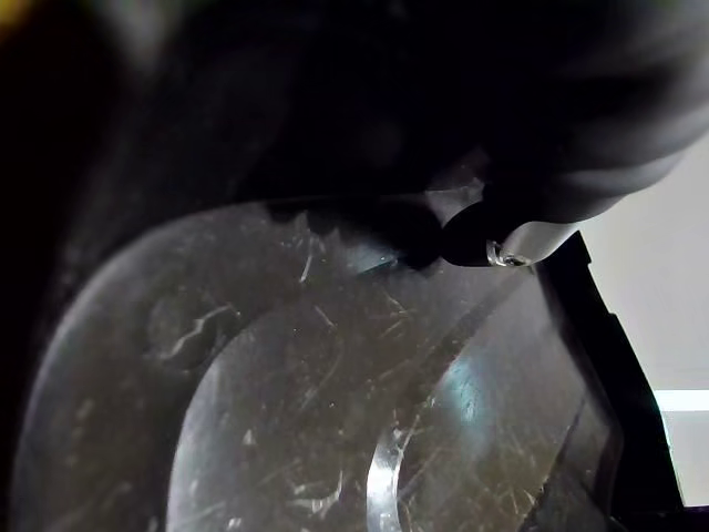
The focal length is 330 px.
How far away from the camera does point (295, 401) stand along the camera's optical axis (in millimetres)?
92

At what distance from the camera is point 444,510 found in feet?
0.365

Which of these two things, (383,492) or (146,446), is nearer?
(146,446)

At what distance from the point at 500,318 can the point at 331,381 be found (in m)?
0.084

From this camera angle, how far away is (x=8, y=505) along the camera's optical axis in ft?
0.202

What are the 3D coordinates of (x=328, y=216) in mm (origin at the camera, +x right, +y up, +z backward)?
(-10, 18, -100)

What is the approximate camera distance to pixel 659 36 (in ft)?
0.118

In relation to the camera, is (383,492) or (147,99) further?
(383,492)

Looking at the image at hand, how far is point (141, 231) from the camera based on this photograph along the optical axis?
78 mm

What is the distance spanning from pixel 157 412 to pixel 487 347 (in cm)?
11.8

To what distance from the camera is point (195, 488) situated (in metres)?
0.078

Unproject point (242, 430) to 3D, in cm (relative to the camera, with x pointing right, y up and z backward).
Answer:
(-3.0, -3.8, -8.2)

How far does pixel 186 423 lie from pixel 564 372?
0.171 m

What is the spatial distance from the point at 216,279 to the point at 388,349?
0.057 m

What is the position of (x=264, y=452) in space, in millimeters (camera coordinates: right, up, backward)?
(-25, -44, -84)

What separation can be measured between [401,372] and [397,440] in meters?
0.021

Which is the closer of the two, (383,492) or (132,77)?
(132,77)

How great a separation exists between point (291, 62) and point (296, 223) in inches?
1.59

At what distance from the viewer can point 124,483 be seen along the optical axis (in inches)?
2.95

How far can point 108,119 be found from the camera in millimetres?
66

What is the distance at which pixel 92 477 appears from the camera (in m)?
0.073
